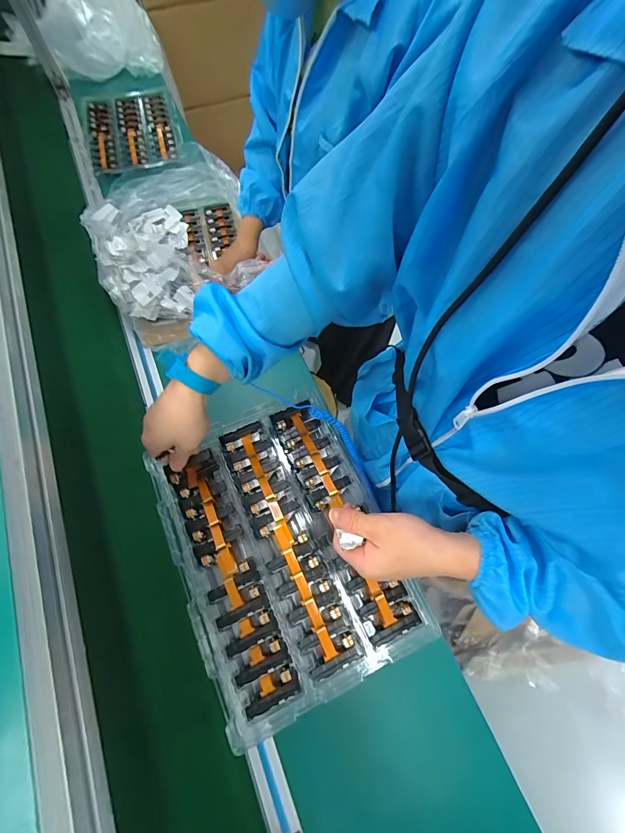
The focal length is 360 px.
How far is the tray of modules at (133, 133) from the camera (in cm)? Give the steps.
Endpoints: (88, 146), (180, 132)
Real size ≈ 26.8 cm
Size in the image = sqrt((180 - 88)^2 + (146 - 132)^2) = 93 px
Depth = focal length * real size / size in the image = 360 * 26.8 / 93 = 103.7 cm
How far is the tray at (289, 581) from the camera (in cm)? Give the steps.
Endpoints: (244, 423), (338, 697)
Real size ≈ 40.4 cm
Size in the image = sqrt((338 - 244)^2 + (697 - 423)^2) = 290 px
Depth = focal length * real size / size in the image = 360 * 40.4 / 290 = 50.2 cm
